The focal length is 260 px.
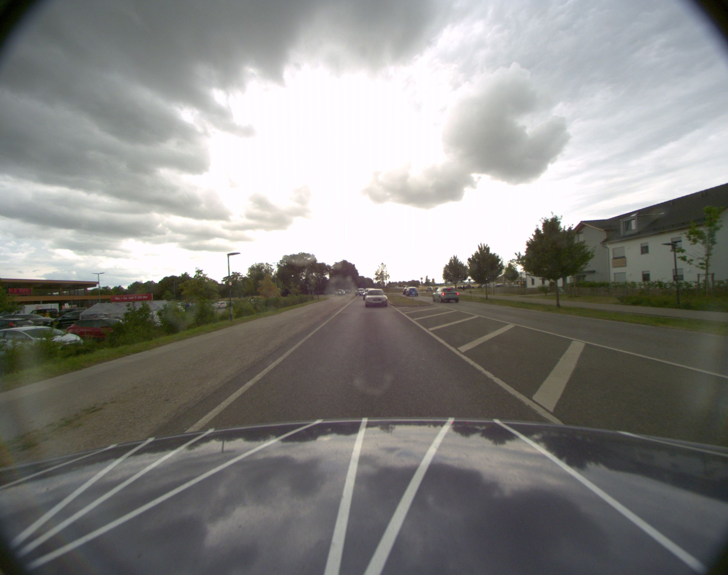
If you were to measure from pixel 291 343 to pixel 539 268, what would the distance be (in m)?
19.8

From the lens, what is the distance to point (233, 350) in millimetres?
7857

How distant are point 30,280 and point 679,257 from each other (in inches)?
4141

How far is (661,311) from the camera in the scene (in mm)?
15646

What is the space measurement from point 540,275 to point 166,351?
74.0ft

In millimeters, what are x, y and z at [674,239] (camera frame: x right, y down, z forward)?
(28712, -4743, 23735)

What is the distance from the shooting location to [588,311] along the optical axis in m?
17.5

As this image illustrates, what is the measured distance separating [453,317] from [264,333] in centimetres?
908

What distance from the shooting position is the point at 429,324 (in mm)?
10893

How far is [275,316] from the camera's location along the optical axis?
18.8 metres

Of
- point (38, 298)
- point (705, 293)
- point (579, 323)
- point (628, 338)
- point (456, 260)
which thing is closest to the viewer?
point (628, 338)

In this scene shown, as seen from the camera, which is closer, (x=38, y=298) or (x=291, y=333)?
(x=291, y=333)

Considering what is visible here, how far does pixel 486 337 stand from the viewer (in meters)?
7.99

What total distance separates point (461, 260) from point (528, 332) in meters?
36.0

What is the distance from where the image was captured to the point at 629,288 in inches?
957

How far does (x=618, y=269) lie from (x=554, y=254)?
752 inches

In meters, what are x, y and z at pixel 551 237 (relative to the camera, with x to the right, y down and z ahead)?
(13.88, -3.95, 19.06)

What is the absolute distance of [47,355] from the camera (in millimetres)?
8162

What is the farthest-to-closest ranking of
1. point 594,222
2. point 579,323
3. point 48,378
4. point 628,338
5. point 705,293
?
1. point 594,222
2. point 705,293
3. point 579,323
4. point 628,338
5. point 48,378

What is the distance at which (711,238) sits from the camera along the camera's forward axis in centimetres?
1777

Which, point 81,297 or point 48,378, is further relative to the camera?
point 81,297

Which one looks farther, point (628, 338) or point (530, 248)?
point (530, 248)

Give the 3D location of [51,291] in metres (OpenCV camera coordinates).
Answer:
(-73.89, 0.33, 60.18)
